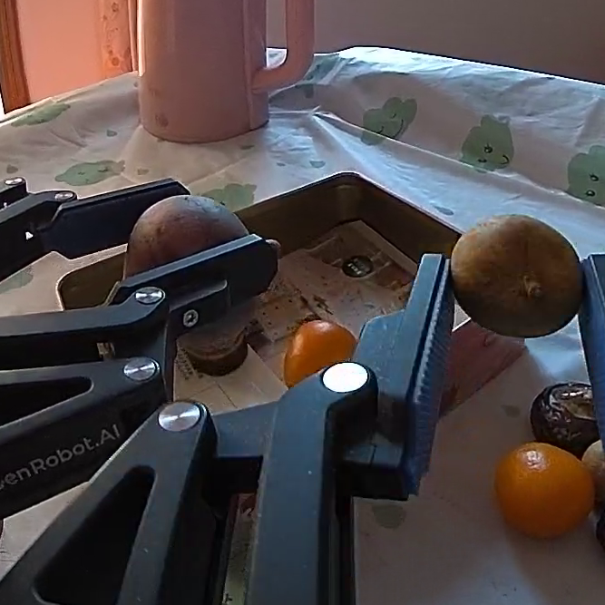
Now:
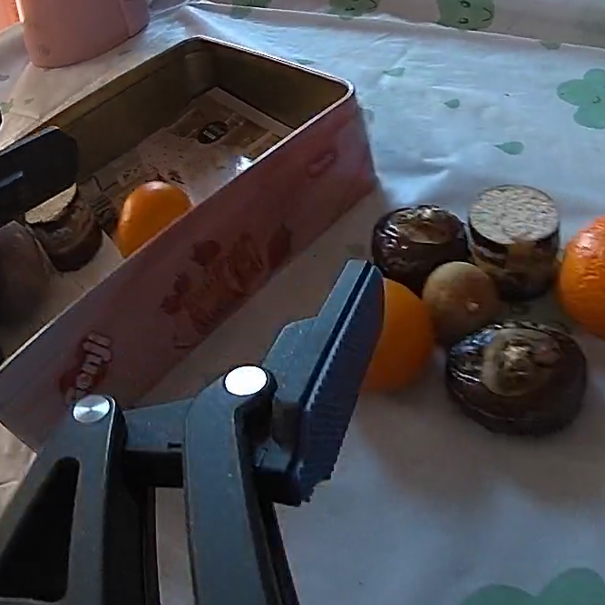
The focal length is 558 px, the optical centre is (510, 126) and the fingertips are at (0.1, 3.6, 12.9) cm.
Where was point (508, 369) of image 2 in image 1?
out of view
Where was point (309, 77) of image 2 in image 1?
[452, 231]
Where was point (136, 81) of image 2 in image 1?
[292, 201]
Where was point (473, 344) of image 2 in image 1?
out of view
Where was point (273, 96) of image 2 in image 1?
[417, 242]
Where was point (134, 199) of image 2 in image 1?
[307, 334]
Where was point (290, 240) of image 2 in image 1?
[455, 395]
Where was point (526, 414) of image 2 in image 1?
out of view
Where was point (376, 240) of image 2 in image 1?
[539, 410]
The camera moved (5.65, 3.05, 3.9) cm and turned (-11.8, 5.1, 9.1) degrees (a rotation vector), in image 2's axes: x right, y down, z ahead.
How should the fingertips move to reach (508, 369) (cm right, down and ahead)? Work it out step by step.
Same point in image 1: out of view, so can't triangulate
Estimated depth ≈ 14.5 cm
Right of the camera ≈ -0.1 cm
Down from the camera ≈ 6.7 cm
Offset = (right, down, depth) - fingertips = (-0.1, 6.7, 14.5) - (0.1, 3.6, 12.9) = (-0.2, 3.1, 1.6) cm
Is that point where the fingertips would close? no
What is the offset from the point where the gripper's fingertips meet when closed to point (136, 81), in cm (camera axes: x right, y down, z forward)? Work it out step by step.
Same point in image 1: (292, 201)
Lens distortion: too large to triangulate
Estimated depth ≈ 26.0 cm
Right of the camera ≈ -20.9 cm
Down from the camera ≈ -2.6 cm
Offset = (right, down, depth) - fingertips = (-20.9, -2.6, 26.0) - (0.1, 3.6, 12.9) = (-21.0, -6.2, 13.1) cm
Is that point where the fingertips would close? no
